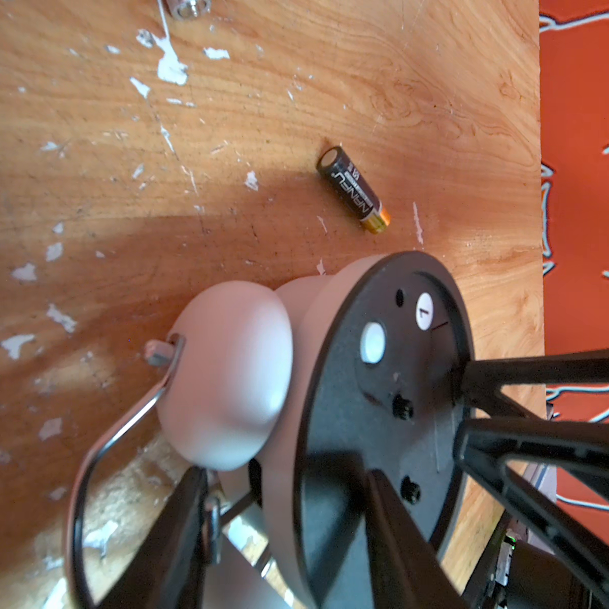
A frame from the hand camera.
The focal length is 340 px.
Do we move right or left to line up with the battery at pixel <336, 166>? Right.
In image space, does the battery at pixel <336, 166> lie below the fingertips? No.
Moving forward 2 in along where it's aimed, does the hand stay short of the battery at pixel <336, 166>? Yes.
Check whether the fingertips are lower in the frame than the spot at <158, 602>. No.
